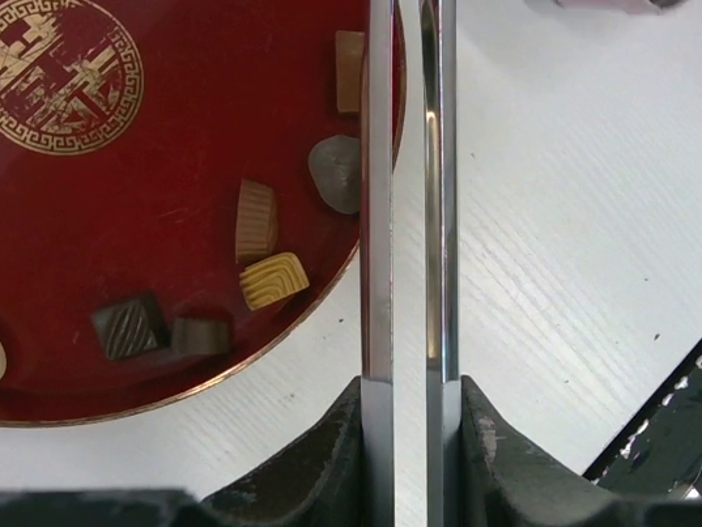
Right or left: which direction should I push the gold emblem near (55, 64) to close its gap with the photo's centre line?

right

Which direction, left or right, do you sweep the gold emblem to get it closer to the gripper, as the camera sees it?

right

